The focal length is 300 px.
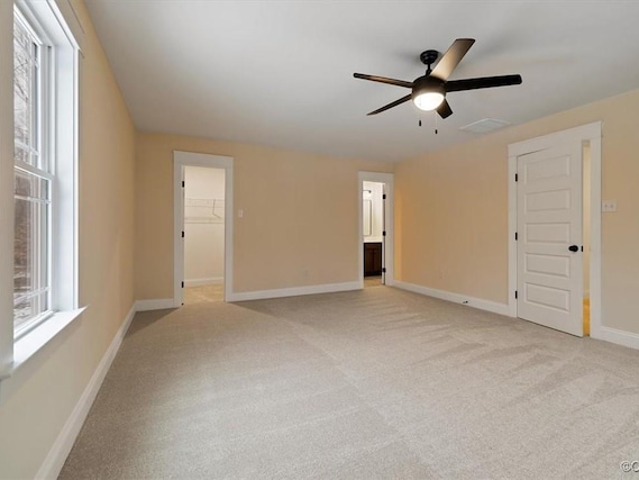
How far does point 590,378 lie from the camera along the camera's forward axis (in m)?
2.20

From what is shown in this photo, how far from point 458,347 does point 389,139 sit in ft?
10.0

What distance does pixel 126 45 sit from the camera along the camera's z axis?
2.29 metres

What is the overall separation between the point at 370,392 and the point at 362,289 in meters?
3.65

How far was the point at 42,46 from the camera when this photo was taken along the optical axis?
1640mm

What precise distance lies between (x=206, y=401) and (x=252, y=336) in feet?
4.01

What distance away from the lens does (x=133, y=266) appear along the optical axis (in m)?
4.11

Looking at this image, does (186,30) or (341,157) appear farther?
(341,157)

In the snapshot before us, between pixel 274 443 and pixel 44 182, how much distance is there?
5.99 feet

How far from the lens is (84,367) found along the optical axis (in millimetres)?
1893

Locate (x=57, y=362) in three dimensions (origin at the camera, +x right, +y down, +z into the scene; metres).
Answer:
(-1.23, 0.58, 1.48)

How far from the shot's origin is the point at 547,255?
11.4 feet

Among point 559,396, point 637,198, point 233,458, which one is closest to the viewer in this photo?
point 233,458

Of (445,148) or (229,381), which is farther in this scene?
(445,148)

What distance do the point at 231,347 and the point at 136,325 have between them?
1472mm

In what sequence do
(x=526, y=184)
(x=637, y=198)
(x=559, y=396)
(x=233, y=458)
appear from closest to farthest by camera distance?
(x=233, y=458) < (x=559, y=396) < (x=637, y=198) < (x=526, y=184)

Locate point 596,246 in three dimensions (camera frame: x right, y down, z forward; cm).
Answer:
(290, 7, 303)

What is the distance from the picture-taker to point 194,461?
148 cm

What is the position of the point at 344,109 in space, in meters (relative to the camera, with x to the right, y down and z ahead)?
(0.28, -1.47, 3.39)

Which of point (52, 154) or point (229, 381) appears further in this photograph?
point (229, 381)

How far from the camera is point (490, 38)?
6.86 feet

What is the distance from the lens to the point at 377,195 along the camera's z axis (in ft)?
25.5

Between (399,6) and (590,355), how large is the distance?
10.6ft
